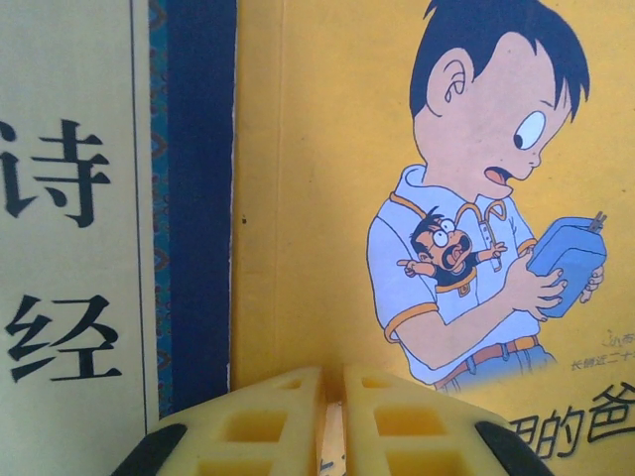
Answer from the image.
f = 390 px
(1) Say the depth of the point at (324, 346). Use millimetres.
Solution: 86 mm
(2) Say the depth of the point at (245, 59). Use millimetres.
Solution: 72 mm
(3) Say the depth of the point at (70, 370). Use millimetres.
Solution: 70 mm
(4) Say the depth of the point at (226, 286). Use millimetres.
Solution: 76 mm
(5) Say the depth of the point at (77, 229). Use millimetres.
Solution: 66 mm
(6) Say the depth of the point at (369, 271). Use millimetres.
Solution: 86 mm
